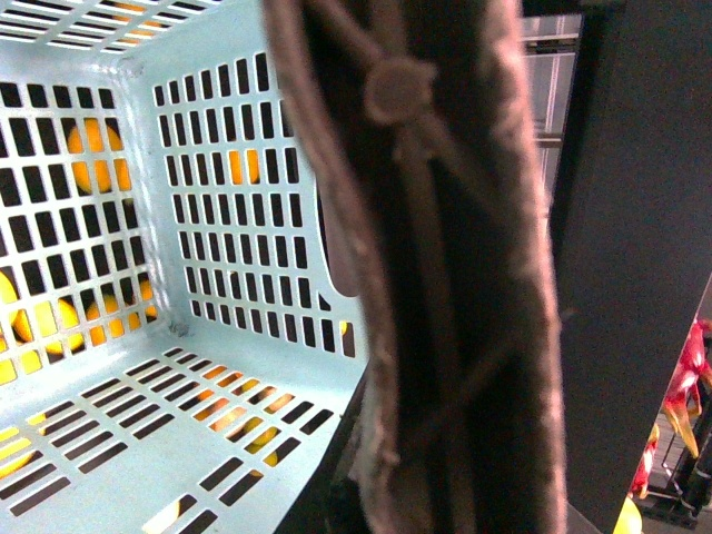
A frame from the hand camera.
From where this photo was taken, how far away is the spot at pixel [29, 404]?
26.8 cm
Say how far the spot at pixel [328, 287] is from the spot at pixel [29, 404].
19.6 cm
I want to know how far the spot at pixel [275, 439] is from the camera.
24.4 cm
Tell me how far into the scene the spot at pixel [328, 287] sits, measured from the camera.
27.8 cm
